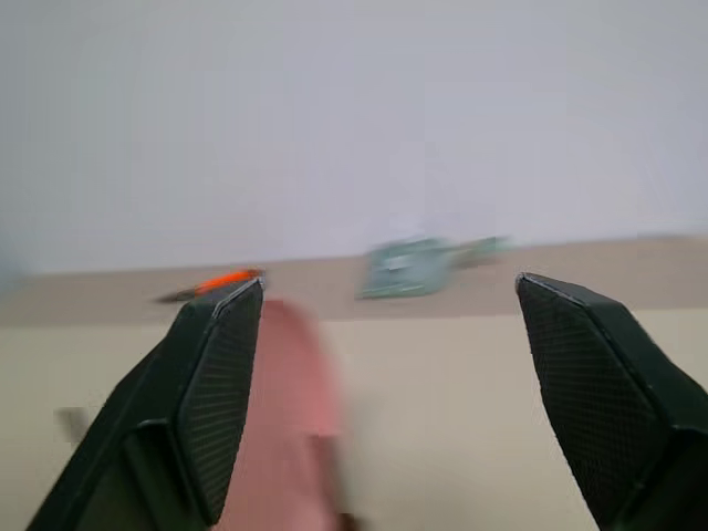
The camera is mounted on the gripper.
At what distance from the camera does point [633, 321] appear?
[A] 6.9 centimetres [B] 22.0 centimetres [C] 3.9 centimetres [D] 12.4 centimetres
A
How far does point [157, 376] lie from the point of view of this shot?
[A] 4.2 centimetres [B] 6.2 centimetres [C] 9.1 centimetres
B
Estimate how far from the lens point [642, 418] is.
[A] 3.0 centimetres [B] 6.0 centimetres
B
